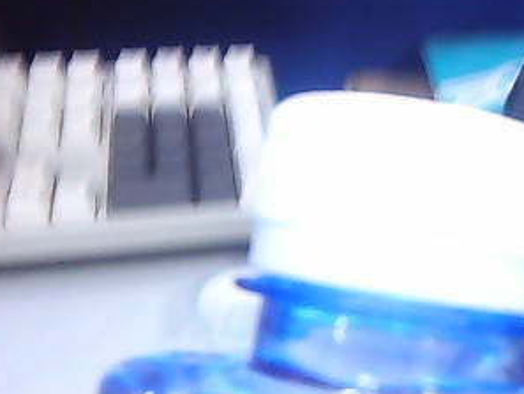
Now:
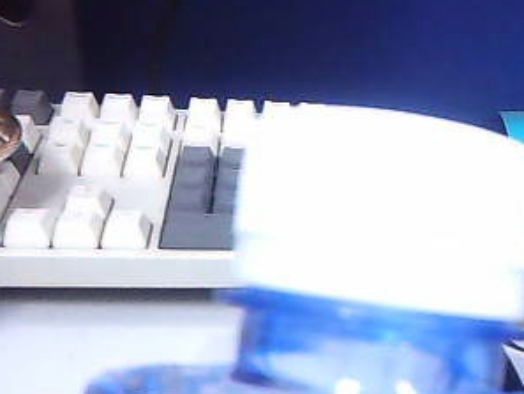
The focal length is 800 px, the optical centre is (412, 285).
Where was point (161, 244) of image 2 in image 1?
[109, 212]
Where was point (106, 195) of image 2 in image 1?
[49, 167]
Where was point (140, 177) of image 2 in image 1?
[78, 146]
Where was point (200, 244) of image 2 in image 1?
[146, 208]
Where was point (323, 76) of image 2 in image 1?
[244, 22]
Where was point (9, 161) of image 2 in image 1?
out of view
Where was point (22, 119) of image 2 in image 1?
out of view
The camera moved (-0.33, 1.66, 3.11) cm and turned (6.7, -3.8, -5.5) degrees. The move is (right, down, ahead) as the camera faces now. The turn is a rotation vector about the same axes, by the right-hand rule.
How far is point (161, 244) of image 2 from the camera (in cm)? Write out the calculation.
Same point in image 1: (109, 212)
Lens distortion: small
With the camera's turn undone = (109, 212) rotated by (-6.7, 3.8, 5.5) degrees = (173, 281)
Parallax in y = 281 - 244 = 37 px
Pixels from centre = 281 - 285 = -4 px
Depth = (focal length × move down - pixels from centre × move ahead) / parallax = (800 × 1.66 - (-4) × 3.11) / 37 = (1328 - (-12.44)) / 37 = 1340.44 / 37 = 36.2 cm
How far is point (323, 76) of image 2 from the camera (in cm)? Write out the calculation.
Same point in image 1: (244, 22)
Lens distortion: small
With the camera's turn undone = (244, 22) rotated by (-6.7, 3.8, 5.5) degrees = (323, 113)
Parallax in y = 113 - 76 = 37 px
Pixels from centre = 113 - 285 = -172 px
Depth = (focal length × move down - pixels from centre × move ahead) / parallax = (800 × 1.66 - (-172) × 3.11) / 37 = (1328 - (-534.92)) / 37 = 1862.92 / 37 = 50.3 cm
